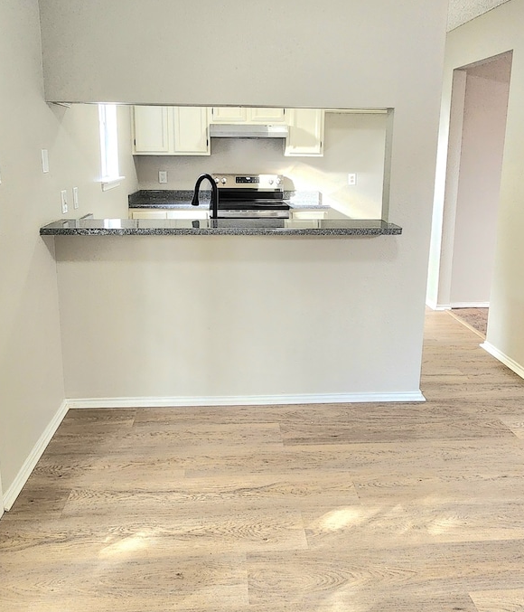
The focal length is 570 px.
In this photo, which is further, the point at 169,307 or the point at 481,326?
the point at 481,326

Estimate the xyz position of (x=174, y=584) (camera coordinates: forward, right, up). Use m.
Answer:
(1.91, -0.29, -0.93)

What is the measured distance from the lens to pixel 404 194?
3111 mm

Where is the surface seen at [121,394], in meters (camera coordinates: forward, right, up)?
(3.24, -0.80, -0.51)

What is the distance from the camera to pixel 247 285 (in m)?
3.16

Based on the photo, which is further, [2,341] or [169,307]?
[169,307]

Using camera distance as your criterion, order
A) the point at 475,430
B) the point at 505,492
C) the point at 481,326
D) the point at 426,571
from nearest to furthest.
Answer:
the point at 426,571
the point at 505,492
the point at 475,430
the point at 481,326

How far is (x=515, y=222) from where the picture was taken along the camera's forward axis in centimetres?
388

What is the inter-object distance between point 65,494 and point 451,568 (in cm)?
155

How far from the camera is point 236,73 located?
9.38ft

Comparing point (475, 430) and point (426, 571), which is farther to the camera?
point (475, 430)

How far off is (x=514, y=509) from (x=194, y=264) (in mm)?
1917

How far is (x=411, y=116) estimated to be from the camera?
3.01m

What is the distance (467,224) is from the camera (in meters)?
5.19

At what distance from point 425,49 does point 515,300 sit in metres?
1.84

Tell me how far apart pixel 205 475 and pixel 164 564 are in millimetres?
597

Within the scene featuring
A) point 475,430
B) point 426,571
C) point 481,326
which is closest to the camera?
point 426,571

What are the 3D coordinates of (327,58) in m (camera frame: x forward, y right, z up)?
(2.88, 0.33, 1.26)

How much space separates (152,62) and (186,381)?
171 centimetres

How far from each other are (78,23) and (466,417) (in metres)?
2.89

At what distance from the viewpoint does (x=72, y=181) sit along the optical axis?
3.21 m

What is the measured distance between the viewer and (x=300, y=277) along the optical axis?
3178mm

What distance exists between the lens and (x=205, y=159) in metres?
5.43
